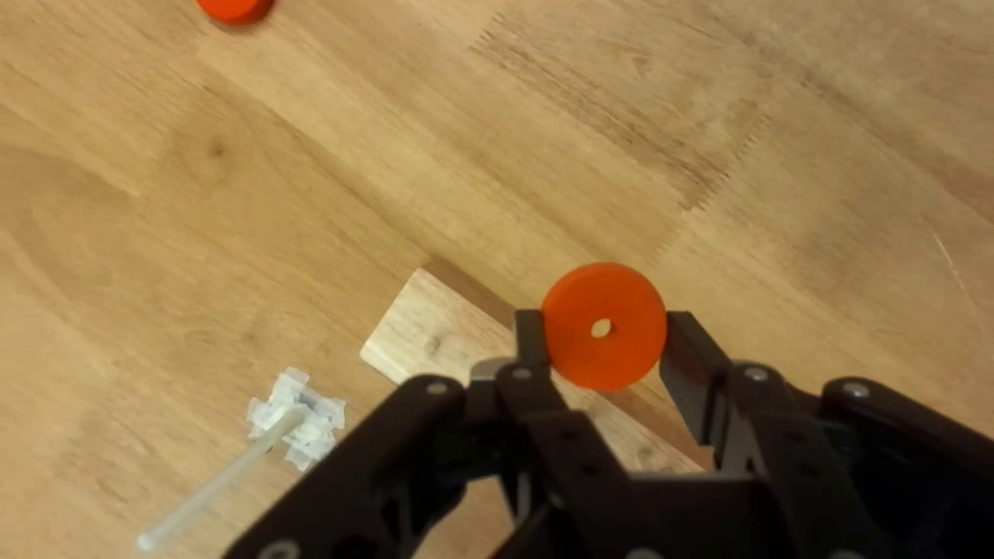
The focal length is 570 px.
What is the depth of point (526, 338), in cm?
14.8
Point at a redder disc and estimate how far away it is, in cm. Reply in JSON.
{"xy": [602, 292], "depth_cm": 16.4}
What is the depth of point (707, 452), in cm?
28.6
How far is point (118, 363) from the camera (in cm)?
29.5
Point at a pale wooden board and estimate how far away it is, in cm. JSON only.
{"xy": [436, 335], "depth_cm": 27.3}
